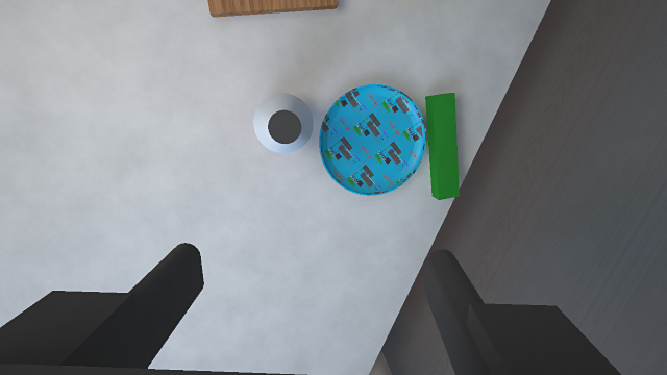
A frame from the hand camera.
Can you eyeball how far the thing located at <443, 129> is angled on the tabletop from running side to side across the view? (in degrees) 82°
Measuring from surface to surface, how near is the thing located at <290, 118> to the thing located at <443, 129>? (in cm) 18 centimeters
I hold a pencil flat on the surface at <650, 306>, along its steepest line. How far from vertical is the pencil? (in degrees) 0°
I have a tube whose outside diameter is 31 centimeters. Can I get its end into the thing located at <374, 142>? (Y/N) N
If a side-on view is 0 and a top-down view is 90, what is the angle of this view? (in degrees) 73°
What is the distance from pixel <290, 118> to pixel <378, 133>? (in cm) 22 centimeters
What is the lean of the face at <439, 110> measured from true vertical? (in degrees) 89°
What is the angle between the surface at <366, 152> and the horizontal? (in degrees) 0°
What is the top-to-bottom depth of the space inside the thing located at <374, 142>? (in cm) 1 centimeter
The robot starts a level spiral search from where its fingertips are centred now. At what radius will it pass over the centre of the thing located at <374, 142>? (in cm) 12 centimeters
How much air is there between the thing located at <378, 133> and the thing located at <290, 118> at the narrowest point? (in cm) 2 centimeters
